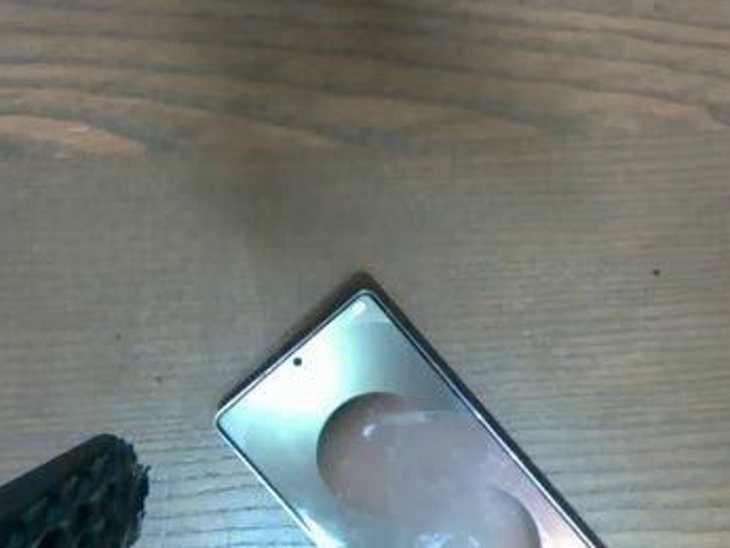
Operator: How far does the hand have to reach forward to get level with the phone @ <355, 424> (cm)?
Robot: Along where the gripper points, the separation between its tips and the phone @ <355, 424> is 13.1 cm.
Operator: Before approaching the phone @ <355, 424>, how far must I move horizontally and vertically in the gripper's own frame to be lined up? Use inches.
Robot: The sideways and vertical offset from the gripper's axis to the phone @ <355, 424> is 1.5 in to the left and 4.2 in down.
